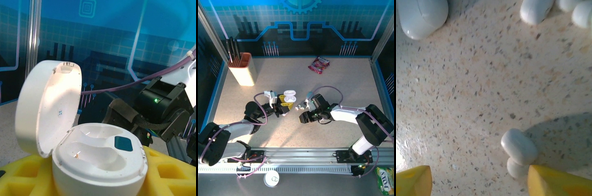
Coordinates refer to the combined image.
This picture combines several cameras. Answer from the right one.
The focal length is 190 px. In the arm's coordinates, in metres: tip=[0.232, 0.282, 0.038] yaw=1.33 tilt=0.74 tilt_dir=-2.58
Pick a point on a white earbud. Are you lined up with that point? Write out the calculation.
White earbud: at (519, 151)
Spot straight below the gripper: (504, 161)
Gap right in the image ≈ 0.014 m
Gap up in the image ≈ 0.011 m
Image right, in the arm's axes = (cos(yaw), sin(yaw)) = (cos(1.33), sin(1.33)) = (0.238, 0.971)
Image up, in the arm's axes = (-sin(yaw), cos(yaw)) = (-0.971, 0.238)
Move = gap right × image right + gap up × image up = 0.014 × (0.238, 0.971) + 0.011 × (-0.971, 0.238) = (-0.007, 0.016) m
Target = tip + move = (0.232, 0.282) + (-0.007, 0.016) = (0.225, 0.298) m
Length of the move = √((-0.007)² + 0.016²) = 0.017 m
Lined up (within 0.02 m)? 0.017 < 0.02, so yes
